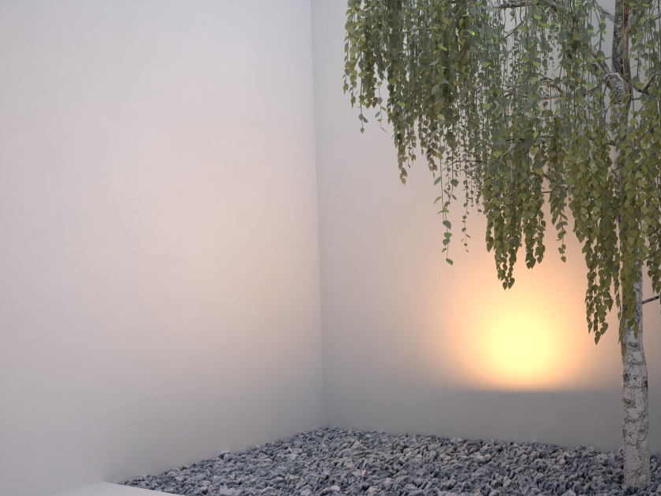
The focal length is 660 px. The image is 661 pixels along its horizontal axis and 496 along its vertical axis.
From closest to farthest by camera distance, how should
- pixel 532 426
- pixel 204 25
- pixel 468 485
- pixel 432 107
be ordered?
pixel 432 107 → pixel 468 485 → pixel 532 426 → pixel 204 25

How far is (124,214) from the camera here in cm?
373

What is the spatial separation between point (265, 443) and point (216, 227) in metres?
1.34

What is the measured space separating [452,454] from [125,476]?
1.64 meters

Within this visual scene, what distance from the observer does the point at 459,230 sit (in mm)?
3867

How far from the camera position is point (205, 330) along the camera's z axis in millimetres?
3995

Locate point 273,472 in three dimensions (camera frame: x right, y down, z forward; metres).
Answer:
(-0.26, 1.13, 3.44)

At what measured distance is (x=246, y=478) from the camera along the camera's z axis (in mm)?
3362

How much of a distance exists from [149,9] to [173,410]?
7.02 ft

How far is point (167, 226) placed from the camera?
12.8ft

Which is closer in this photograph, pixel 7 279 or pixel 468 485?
pixel 468 485

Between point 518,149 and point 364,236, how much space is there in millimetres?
2284

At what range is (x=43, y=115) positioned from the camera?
11.5ft

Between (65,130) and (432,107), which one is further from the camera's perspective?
(65,130)

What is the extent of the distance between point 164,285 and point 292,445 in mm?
1219

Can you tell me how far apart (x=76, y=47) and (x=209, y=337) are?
1.60 meters

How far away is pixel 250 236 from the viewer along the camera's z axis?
4271 mm

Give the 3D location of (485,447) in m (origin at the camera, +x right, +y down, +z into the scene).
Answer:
(0.83, 1.07, 3.43)

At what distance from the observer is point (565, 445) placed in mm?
3321

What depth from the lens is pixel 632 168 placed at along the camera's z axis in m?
1.60

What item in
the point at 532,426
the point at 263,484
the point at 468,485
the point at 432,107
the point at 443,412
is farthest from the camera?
the point at 443,412

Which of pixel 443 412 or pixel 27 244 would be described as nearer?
pixel 27 244

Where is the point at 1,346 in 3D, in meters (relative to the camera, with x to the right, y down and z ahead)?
(-1.38, 0.44, 3.28)
